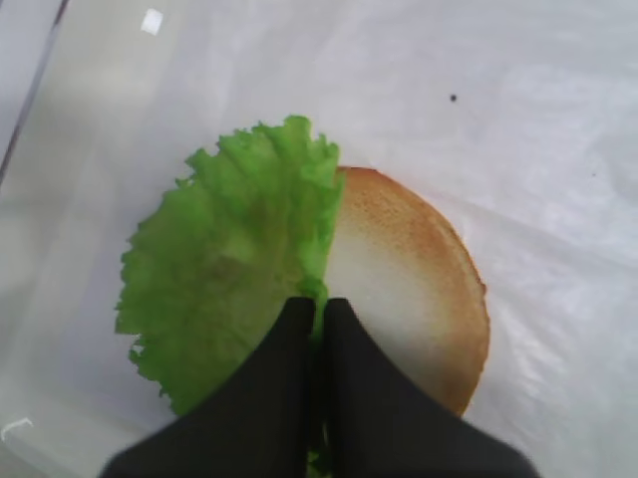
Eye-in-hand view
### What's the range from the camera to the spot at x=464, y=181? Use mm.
159 millimetres

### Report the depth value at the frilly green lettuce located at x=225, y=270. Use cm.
14.9 centimetres

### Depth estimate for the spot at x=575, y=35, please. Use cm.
15.2 centimetres

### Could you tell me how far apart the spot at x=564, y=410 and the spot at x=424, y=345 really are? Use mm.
52 millimetres

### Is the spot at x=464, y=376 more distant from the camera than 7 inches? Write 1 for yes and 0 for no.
0

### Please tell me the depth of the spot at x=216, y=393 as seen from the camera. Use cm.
7.6 centimetres

